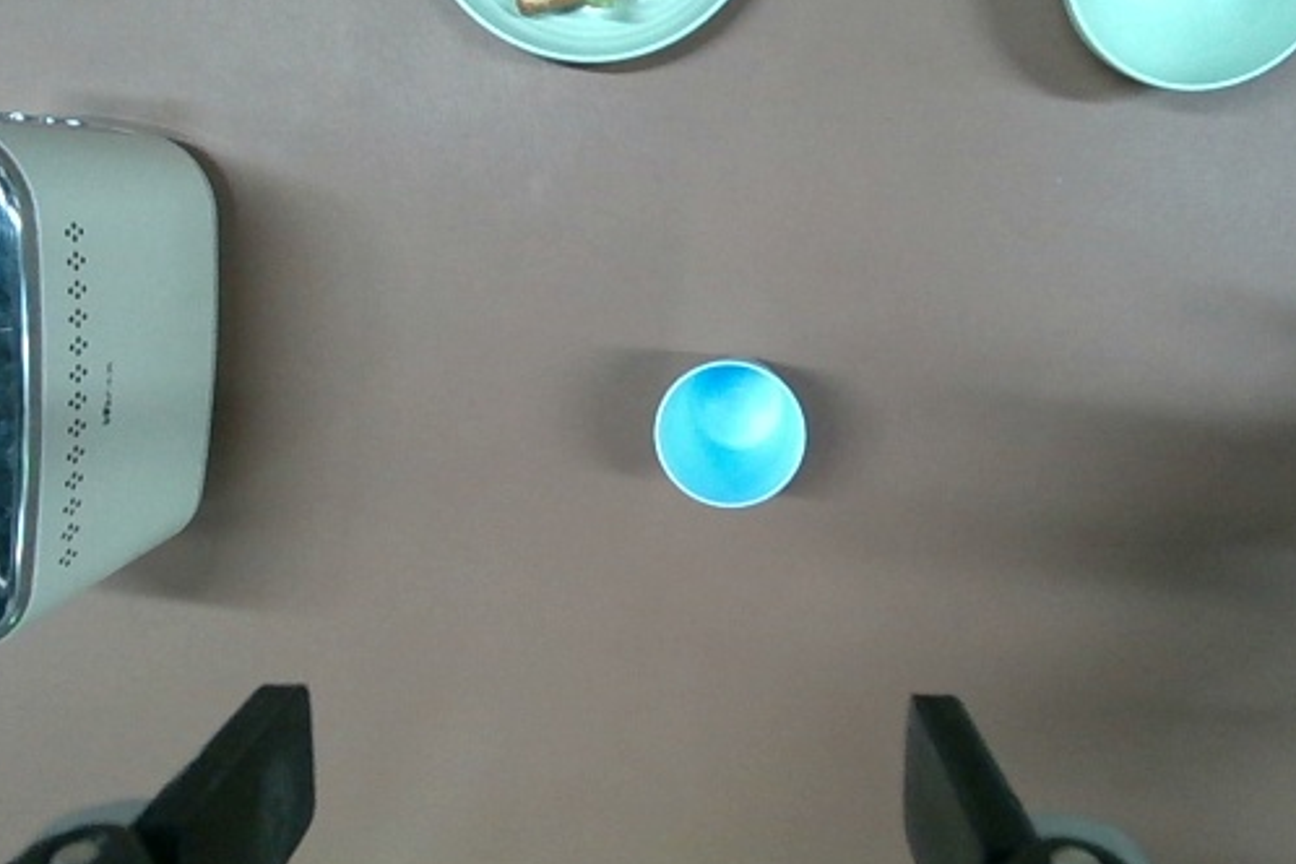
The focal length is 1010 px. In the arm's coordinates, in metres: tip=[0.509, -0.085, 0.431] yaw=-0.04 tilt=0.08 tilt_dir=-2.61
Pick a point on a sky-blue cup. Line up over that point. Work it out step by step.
Sky-blue cup: pixel (727, 422)
Going straight down, the gripper lands at: (708, 377)
Gap right in the picture ≈ 0.010 m
Gap up in the picture ≈ -0.028 m
Picture right, in the arm's axes = (cos(yaw), sin(yaw)) = (cos(-0.04), sin(-0.04)) = (0.999, -0.040)
Picture up, in the arm's axes = (-sin(yaw), cos(yaw)) = (0.040, 0.999)
Move = gap right * picture right + gap up * picture up = 0.010 * (0.999, -0.040) + (-0.028) * (0.040, 0.999) = (0.009, -0.028) m
New position = tip + move = (0.509, -0.085) + (0.009, -0.028) = (0.518, -0.113) m
Length of the move = sqrt(0.009^2 + (-0.028)^2) = 0.029 m
Already lined up (within 0.02 m)? 0.029 >= 0.02, so no
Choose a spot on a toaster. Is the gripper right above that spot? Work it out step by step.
Toaster: pixel (22, 253)
Going straight down, the gripper lands at: (708, 377)
Gap right in the picture ≈ -0.290 m
Gap up in the picture ≈ 0.079 m
Picture right, in the arm's axes = (cos(yaw), sin(yaw)) = (cos(-0.04), sin(-0.04)) = (0.999, -0.040)
Picture up, in the arm's axes = (-sin(yaw), cos(yaw)) = (0.040, 0.999)
Move = gap right * picture right + gap up * picture up = -0.290 * (0.999, -0.040) + 0.079 * (0.040, 0.999) = (-0.287, 0.091) m
New position = tip + move = (0.509, -0.085) + (-0.287, 0.091) = (0.222, 0.006) m
Length of the move = sqrt((-0.287)^2 + 0.091^2) = 0.301 m
Lined up (within 0.02 m)? 0.301 >= 0.02, so no
